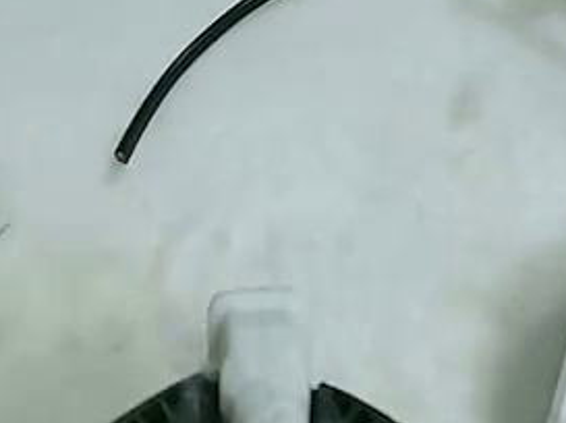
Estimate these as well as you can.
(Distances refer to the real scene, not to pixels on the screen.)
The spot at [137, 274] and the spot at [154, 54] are 76 millimetres apart.
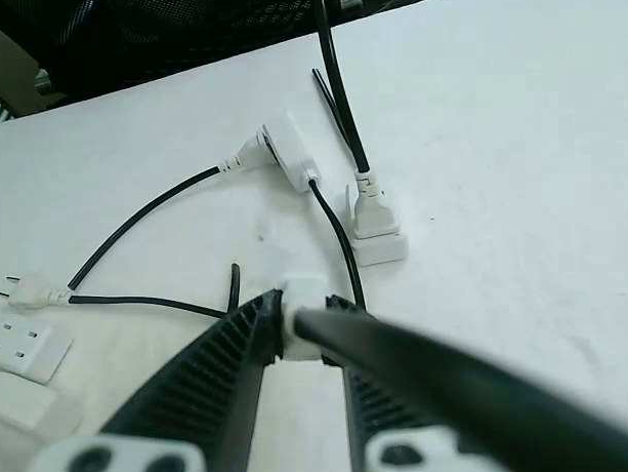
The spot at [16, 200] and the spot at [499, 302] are 364 millimetres apart.
